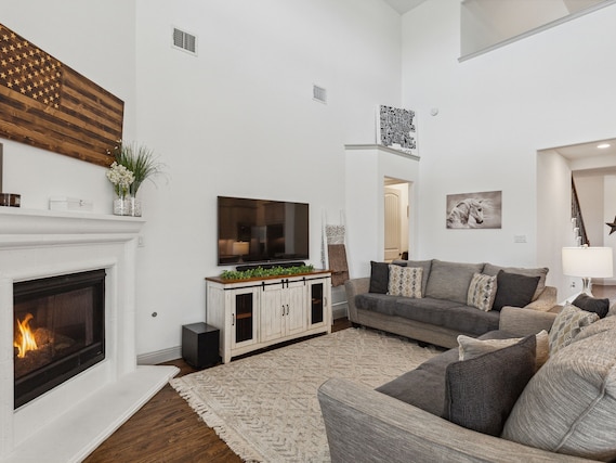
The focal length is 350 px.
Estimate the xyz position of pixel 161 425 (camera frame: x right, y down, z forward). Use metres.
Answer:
(-0.97, 1.29, 2.39)

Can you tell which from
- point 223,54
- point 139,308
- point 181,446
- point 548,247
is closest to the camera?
point 181,446

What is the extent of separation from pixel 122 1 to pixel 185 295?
279cm

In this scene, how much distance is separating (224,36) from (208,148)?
135cm

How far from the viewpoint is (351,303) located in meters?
4.57

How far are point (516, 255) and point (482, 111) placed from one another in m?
2.29

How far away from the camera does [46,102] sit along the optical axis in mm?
2380

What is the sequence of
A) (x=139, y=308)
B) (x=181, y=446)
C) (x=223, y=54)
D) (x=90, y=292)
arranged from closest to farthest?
(x=181, y=446) < (x=90, y=292) < (x=139, y=308) < (x=223, y=54)

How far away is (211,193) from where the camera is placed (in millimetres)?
3955

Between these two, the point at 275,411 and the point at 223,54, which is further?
the point at 223,54

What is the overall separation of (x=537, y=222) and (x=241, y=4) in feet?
15.8

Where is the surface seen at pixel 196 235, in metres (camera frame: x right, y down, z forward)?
(-1.18, 0.05, 3.81)

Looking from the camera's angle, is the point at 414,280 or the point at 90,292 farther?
the point at 414,280

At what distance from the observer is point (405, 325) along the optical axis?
399cm

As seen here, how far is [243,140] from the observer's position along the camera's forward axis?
14.0 ft

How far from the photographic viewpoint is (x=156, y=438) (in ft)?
7.36

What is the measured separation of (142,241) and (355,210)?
3.06 meters

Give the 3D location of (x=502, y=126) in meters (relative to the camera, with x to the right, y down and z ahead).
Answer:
(2.94, -1.58, 5.22)

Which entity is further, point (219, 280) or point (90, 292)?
point (219, 280)

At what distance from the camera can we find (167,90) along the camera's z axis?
363cm

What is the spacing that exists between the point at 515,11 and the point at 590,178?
459 cm

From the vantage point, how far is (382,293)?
4523 millimetres

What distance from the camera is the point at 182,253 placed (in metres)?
3.70
